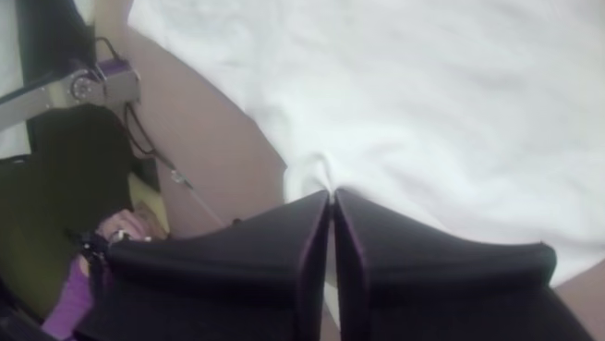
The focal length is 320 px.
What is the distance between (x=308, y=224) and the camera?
71 mm

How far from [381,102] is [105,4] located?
0.600 metres

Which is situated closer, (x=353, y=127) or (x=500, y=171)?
(x=500, y=171)

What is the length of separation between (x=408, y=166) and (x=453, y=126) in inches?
1.45

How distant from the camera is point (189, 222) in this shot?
21.67 inches

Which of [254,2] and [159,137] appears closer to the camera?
[254,2]

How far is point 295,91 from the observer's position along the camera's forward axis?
0.230 metres

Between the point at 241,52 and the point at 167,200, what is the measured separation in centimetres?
43.1

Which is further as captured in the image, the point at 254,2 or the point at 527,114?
the point at 254,2

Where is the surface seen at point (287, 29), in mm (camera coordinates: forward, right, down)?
(217, -12, -103)

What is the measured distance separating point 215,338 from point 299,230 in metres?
0.033

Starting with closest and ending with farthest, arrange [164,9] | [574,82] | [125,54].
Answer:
[574,82] < [164,9] < [125,54]

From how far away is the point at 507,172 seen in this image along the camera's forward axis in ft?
0.515

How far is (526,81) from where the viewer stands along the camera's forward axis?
130 mm

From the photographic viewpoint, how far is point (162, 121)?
45.0 cm

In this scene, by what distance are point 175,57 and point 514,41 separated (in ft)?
1.158

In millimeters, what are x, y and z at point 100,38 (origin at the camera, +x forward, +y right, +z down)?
(563, -466, -268)

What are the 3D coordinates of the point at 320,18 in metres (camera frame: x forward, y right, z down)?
(0.196, 0.011, -0.101)

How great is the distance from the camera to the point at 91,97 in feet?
1.407

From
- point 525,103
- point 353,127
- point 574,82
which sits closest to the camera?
point 574,82

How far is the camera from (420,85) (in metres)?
0.173

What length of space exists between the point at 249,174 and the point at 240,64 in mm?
119

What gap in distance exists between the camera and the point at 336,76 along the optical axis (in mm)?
207
